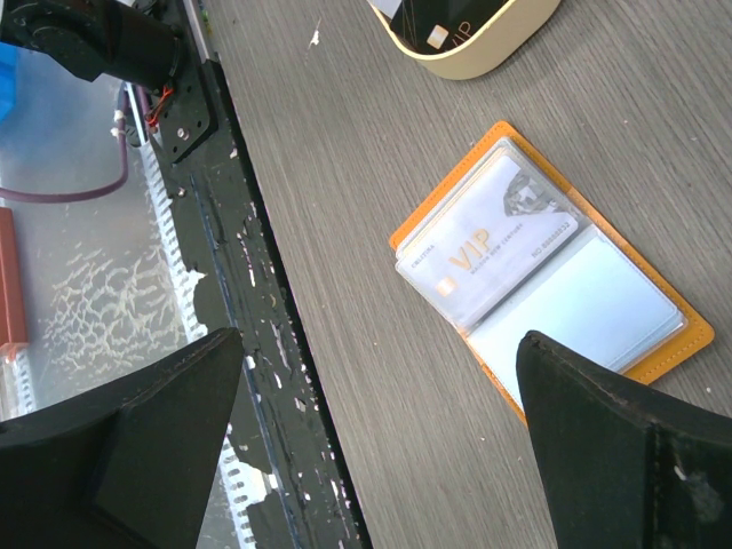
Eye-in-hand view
[request] Fingers closer to the beige tray @ [467, 62] or the card holder @ [514, 277]?
[reply] the card holder
[request] How much lateral travel brings the tool tip in line with the pale credit card @ [507, 222], in cm?
[reply] right by 7 cm
[request] 20 cm forward along the gripper axis — would that still leave it short of the pale credit card @ [507, 222]? Answer yes or no.
[reply] no
